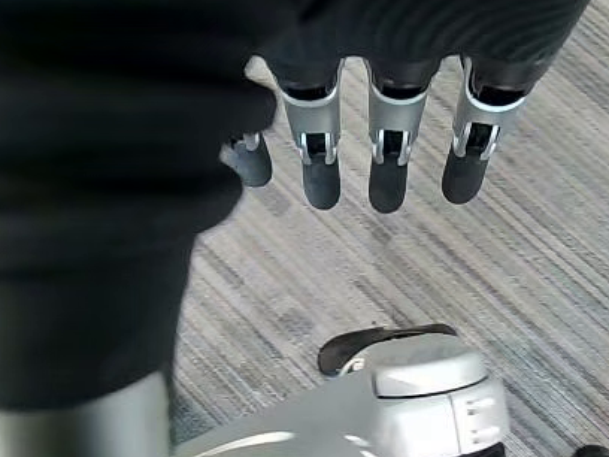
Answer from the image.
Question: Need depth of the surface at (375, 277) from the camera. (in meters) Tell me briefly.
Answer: Approximately 0.600 m.

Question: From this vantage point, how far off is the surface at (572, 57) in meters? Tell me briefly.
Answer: I'd estimate 0.628 m.

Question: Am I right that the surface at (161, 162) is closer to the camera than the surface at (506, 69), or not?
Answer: yes

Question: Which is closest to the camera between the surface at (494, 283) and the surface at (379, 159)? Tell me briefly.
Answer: The nearer one is the surface at (379, 159).

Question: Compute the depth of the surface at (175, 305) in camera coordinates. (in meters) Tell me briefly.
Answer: It's roughly 0.069 m from the lens.

